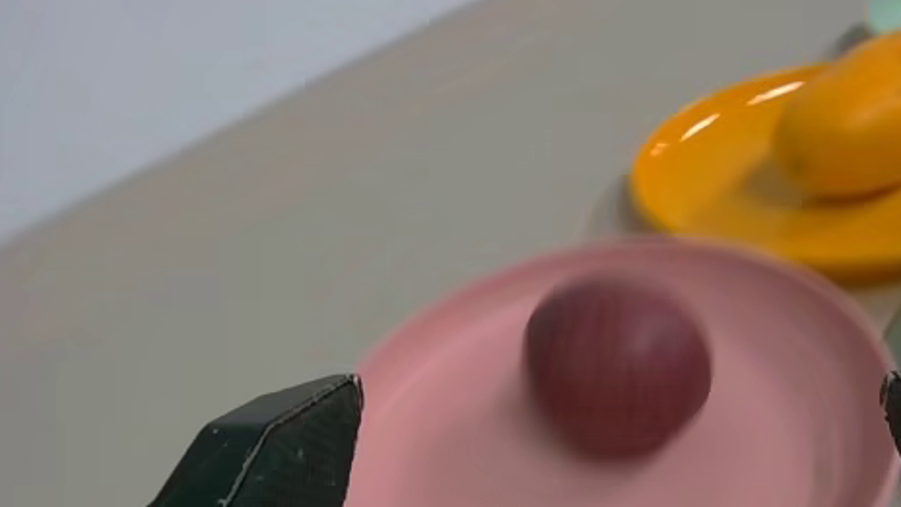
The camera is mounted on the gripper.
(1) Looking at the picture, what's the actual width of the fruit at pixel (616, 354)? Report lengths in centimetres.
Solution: 5.7 centimetres wide.
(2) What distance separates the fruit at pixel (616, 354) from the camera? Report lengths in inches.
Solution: Its depth is about 8.9 inches.
